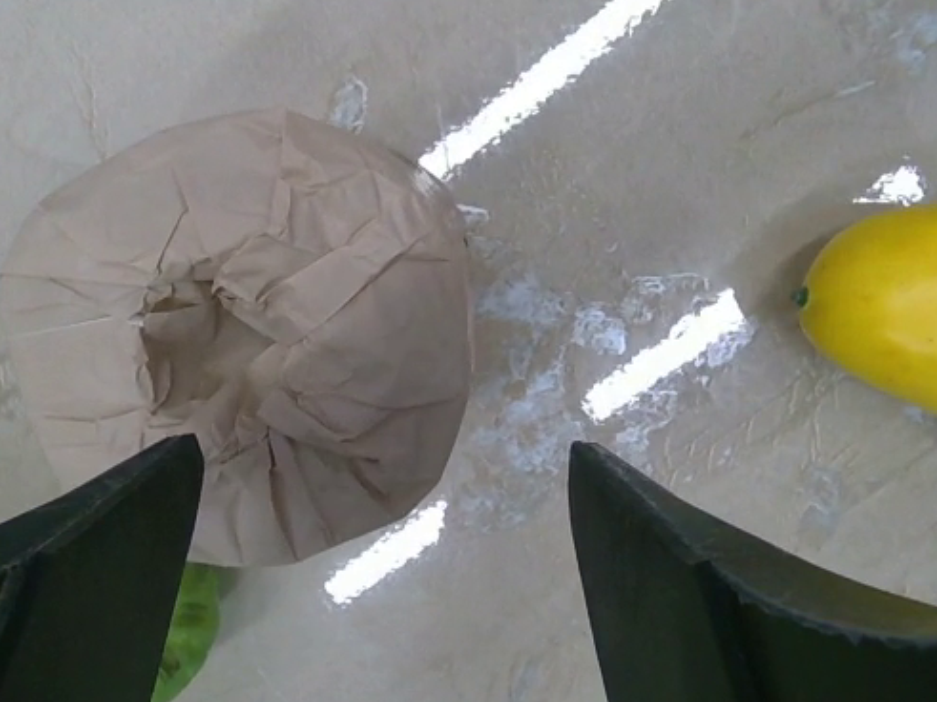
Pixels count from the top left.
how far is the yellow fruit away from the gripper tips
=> 15.5 cm.
